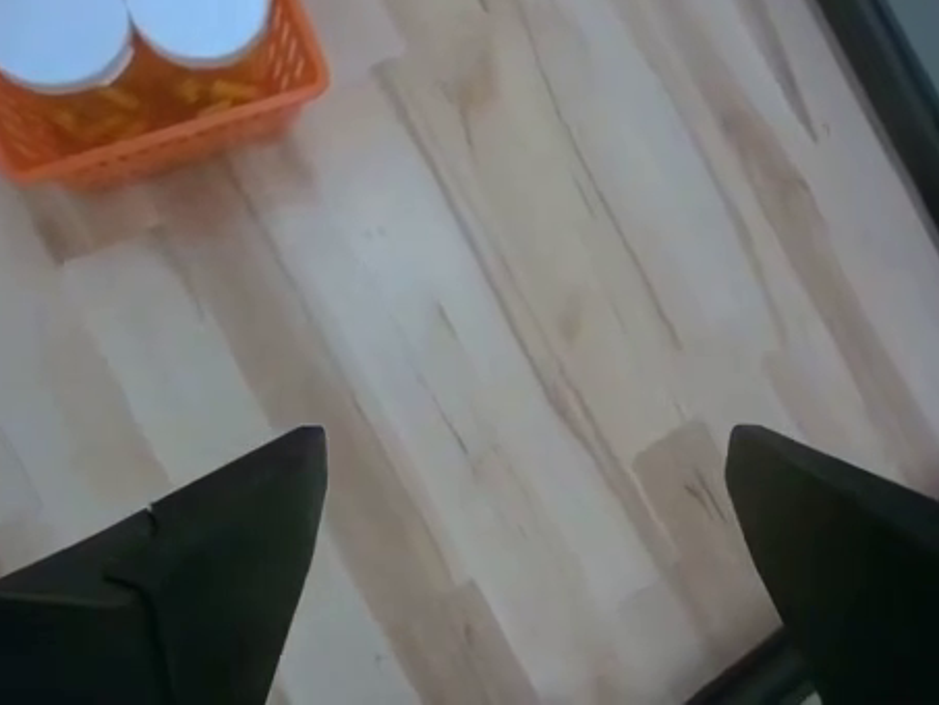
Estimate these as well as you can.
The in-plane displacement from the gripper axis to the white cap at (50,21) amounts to 5.6in to the left and 2.9in up.
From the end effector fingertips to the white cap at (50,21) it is 8.3in.
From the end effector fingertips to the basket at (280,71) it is 8.8in.
